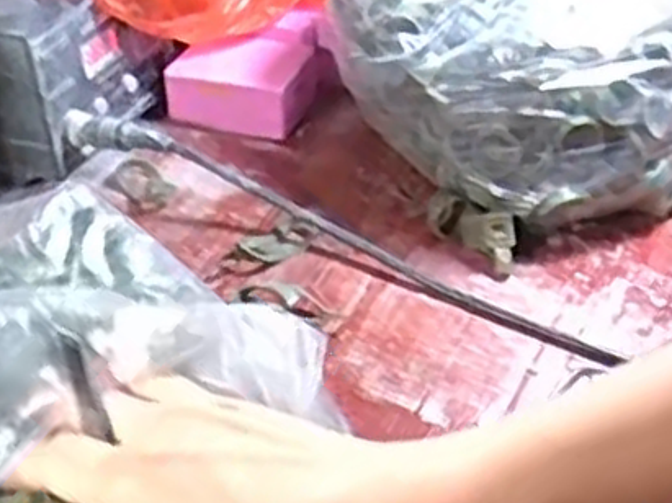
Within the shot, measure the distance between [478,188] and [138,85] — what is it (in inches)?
8.13

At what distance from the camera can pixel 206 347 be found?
14.49 inches

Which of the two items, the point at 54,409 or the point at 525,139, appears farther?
the point at 525,139

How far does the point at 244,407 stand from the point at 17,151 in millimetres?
276

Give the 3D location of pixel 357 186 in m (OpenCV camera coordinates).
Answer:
(0.012, -0.034, 0.569)

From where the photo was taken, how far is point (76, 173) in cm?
58.3

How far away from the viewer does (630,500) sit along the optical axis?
28.0 cm

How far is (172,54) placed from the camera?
0.615m

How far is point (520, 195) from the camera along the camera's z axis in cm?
50.8

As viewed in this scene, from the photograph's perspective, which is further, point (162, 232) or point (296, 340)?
point (162, 232)

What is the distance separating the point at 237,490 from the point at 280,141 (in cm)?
33.2

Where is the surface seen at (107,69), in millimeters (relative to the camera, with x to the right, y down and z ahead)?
(-122, -97, 574)

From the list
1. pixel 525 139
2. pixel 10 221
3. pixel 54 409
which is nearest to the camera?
pixel 54 409

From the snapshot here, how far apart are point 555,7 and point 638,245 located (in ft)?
0.410

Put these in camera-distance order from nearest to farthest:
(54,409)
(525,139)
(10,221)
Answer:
1. (54,409)
2. (10,221)
3. (525,139)

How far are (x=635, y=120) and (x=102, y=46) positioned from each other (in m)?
0.277

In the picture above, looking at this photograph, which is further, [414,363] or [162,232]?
[162,232]

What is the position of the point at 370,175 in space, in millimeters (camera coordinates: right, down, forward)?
(19, -41, 569)

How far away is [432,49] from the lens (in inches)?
19.94

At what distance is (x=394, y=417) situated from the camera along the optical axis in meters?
0.440

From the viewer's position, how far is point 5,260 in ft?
1.385

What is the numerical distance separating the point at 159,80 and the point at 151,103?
0.014 meters

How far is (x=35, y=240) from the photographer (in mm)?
428
